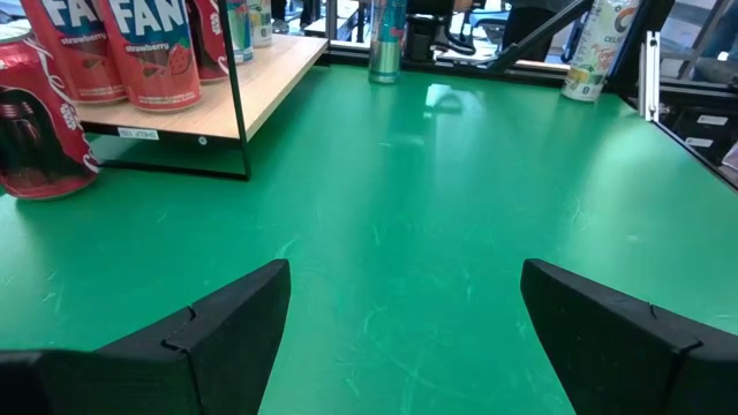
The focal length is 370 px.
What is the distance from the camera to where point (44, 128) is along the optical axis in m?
0.278

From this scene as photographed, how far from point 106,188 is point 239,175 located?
0.377 feet

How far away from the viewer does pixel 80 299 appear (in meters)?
0.237

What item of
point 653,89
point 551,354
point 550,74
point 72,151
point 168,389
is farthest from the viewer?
point 550,74

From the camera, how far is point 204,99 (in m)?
0.391

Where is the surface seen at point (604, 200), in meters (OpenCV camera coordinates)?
(0.244, -0.011, 0.390)

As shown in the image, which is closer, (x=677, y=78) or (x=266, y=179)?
(x=266, y=179)

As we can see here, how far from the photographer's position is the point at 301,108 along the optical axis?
1.708 ft

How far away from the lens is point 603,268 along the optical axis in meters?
0.303

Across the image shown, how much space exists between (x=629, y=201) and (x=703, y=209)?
8.0 centimetres

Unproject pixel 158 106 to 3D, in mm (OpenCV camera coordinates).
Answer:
(-200, -97, 345)

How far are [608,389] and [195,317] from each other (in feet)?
0.269

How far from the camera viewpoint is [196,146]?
39.6cm

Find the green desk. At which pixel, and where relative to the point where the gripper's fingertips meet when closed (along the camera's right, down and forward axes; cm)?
(444, 98), offset (10.5, -19.8, 48.6)

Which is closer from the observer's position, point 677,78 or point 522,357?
point 522,357

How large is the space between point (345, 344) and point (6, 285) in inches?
8.82

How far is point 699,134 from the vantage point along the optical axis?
0.731 m

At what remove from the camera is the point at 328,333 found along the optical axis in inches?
9.18
